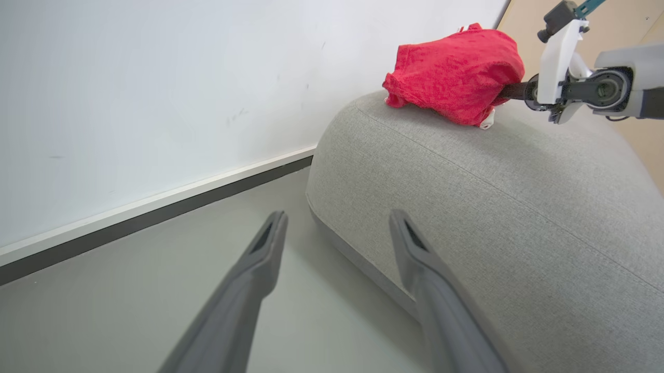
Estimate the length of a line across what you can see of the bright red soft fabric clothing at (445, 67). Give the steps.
True size ≈ 17.5 cm
Edge pixels: (396, 55), (523, 87)
Size in pixels = √((523 − 396)² + (87 − 55)²) = 131 px
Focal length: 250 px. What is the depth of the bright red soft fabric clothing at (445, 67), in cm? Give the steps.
Distance from the camera = focal length × true size ÷ size in pixels = 250 × 17.5 ÷ 131 = 33.4 cm
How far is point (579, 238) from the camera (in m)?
0.269
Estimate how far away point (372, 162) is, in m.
0.382
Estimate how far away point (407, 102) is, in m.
0.398
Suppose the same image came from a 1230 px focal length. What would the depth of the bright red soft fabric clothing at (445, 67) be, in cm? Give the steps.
Distance from the camera = focal length × true size ÷ size in pixels = 1230 × 17.5 ÷ 131 = 164.3 cm
